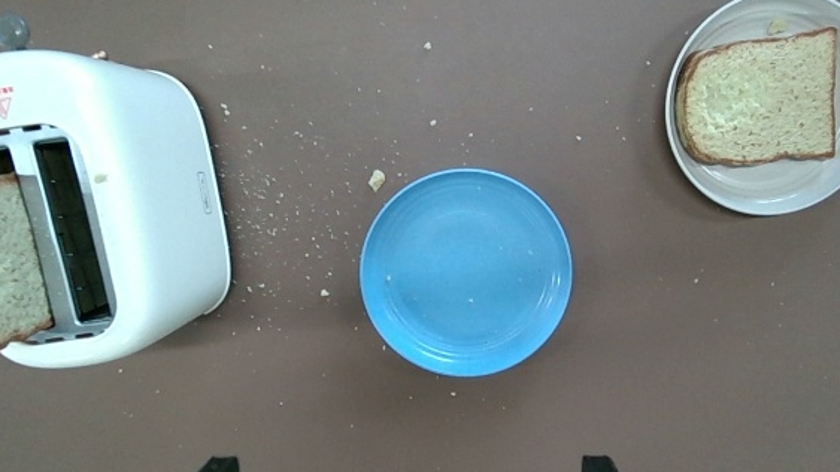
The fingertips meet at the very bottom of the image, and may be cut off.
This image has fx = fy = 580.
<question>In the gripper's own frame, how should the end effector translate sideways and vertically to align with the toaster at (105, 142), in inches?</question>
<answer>The gripper should go 8.8 in left and 4.5 in up.</answer>
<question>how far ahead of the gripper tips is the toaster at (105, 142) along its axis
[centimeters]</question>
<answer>Still 23.4 cm.</answer>
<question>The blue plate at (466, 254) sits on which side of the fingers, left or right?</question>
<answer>Going by the photo, right.</answer>
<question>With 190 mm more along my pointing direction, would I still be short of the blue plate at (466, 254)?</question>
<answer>yes</answer>
